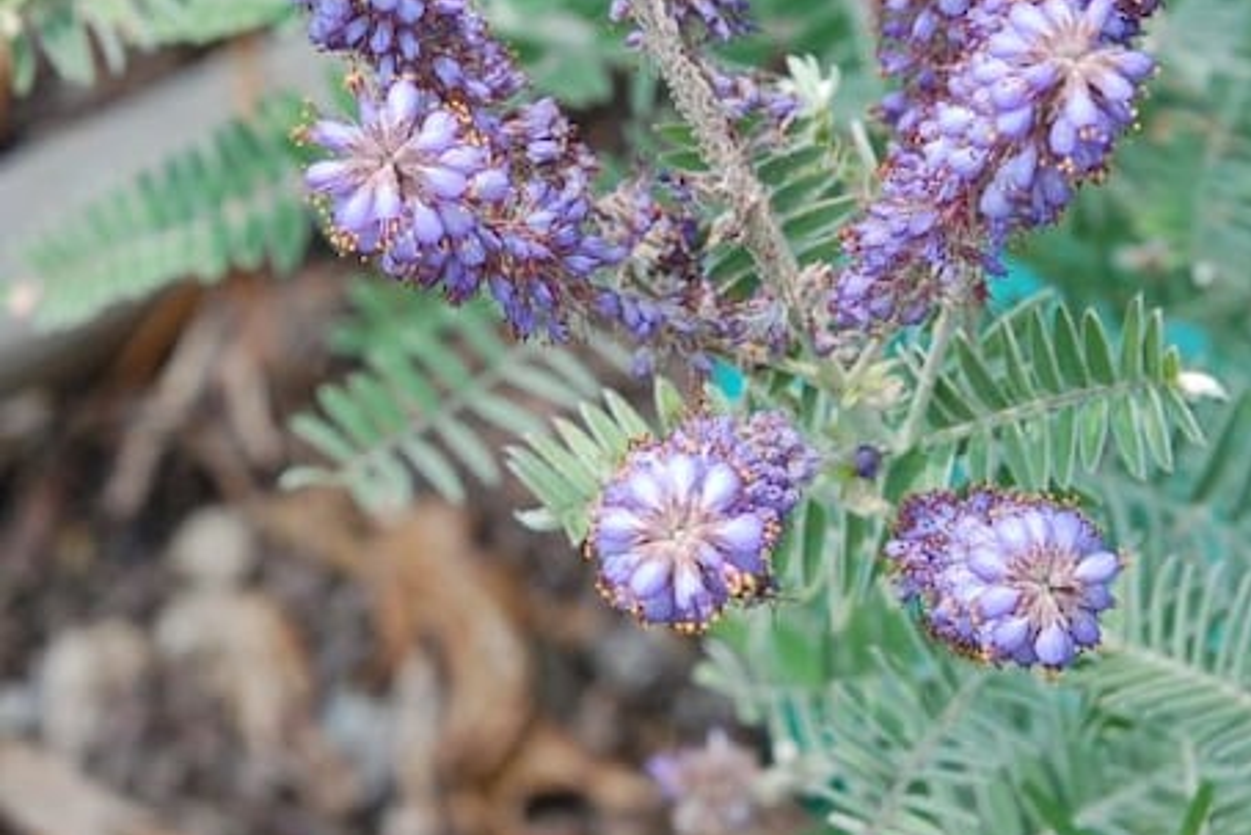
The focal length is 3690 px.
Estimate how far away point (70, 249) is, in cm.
46.5
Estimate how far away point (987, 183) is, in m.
0.310
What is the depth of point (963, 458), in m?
0.356
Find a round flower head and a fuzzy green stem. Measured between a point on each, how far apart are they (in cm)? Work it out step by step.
Round flower head: pixel (1004, 574), depth ~ 31.0 cm
Fuzzy green stem: pixel (698, 108), depth ~ 33.6 cm
Difference across the image ~ 4.8 cm
Depth difference = 33.6 - 31.0 = 2.6 cm
Total distance = sqrt(difference across the image**2 + depth difference**2) = sqrt(4.8**2 + 2.6**2) = 5.5 cm
